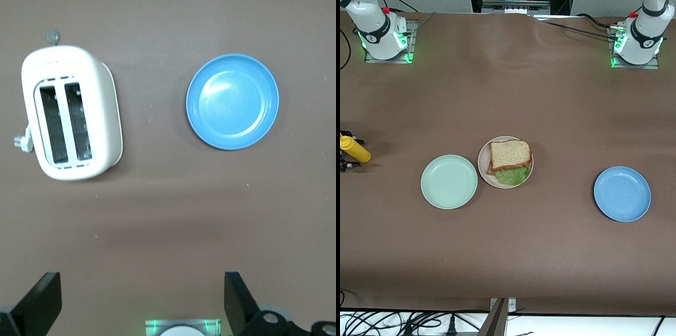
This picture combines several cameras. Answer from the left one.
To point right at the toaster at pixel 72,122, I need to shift 141 mm to the left and 120 mm up.
